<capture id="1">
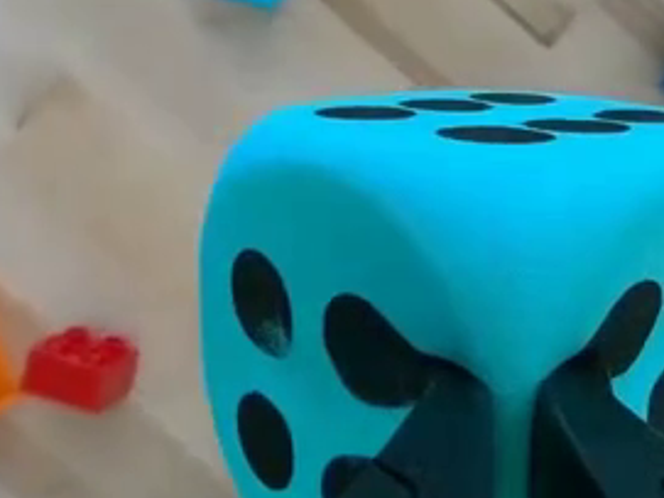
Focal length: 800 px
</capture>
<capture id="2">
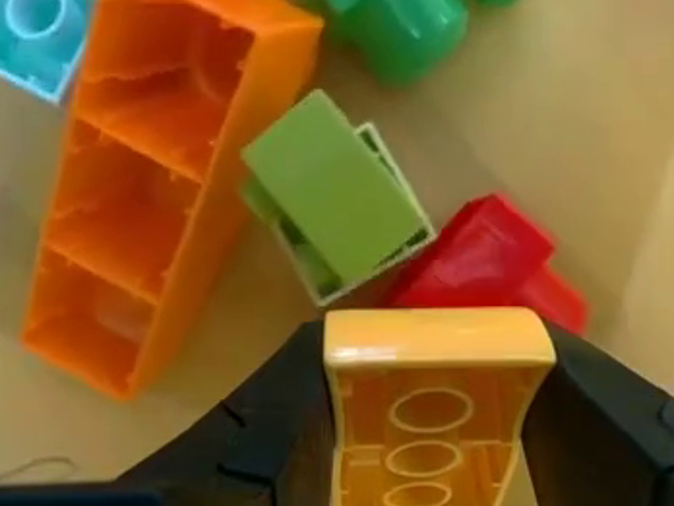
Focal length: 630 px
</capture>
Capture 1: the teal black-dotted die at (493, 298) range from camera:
97 millimeters
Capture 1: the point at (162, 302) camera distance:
345 millimeters
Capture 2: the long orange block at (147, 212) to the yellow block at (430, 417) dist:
83 millimeters
